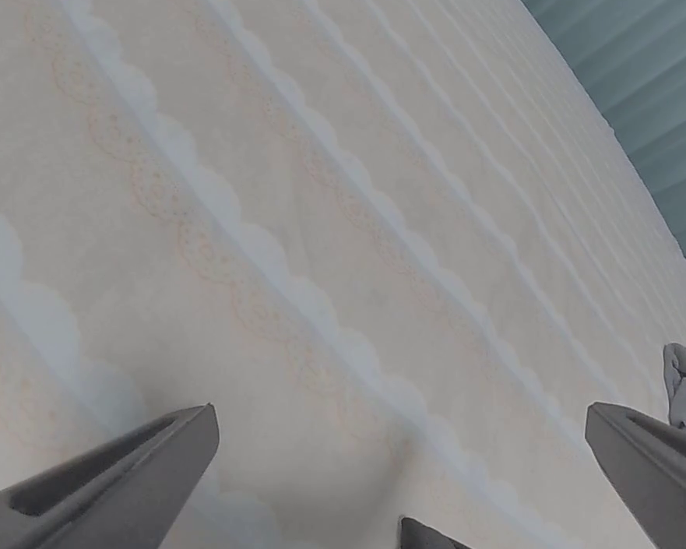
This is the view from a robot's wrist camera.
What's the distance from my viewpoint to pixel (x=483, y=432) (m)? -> 0.196 m
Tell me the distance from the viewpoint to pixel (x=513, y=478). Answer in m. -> 0.197 m
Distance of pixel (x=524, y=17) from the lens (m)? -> 0.784 m
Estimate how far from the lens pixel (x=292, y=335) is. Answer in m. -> 0.156 m
